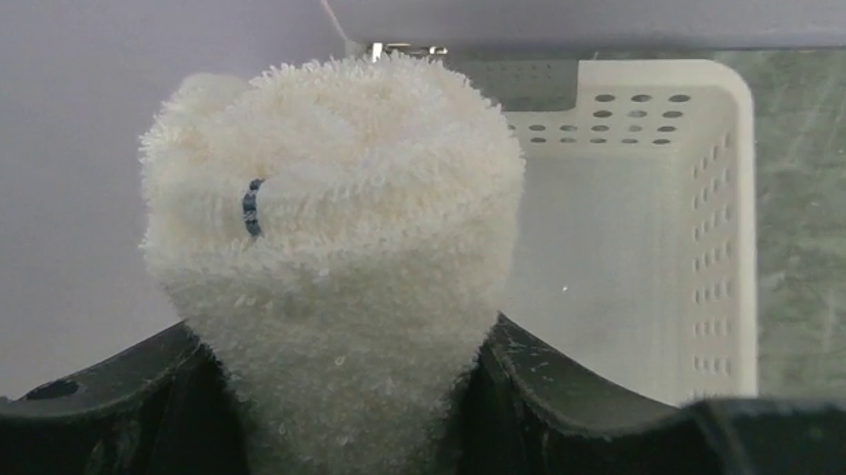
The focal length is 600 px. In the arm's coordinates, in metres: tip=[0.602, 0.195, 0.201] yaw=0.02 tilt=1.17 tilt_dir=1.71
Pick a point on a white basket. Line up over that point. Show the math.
White basket: at (631, 291)
Going straight down, the gripper lands at: (359, 285)
Gap right in the image ~ 0.081 m
Gap up in the image ~ 0.021 m
Image right, in the arm's axes = (cos(yaw), sin(yaw)) = (cos(0.02), sin(0.02)) = (1.000, 0.020)
Image up, in the arm's axes = (-sin(yaw), cos(yaw)) = (-0.020, 1.000)
Move = gap right * image right + gap up * image up = 0.081 * (1.000, 0.020) + 0.021 * (-0.020, 1.000) = (0.081, 0.023) m
Goal = tip + move = (0.602, 0.195) + (0.081, 0.023) = (0.683, 0.218) m
Length of the move = sqrt(0.081**2 + 0.023**2) = 0.084 m
Lined up to begin with (within 0.02 m)? 0.084 >= 0.02, so no
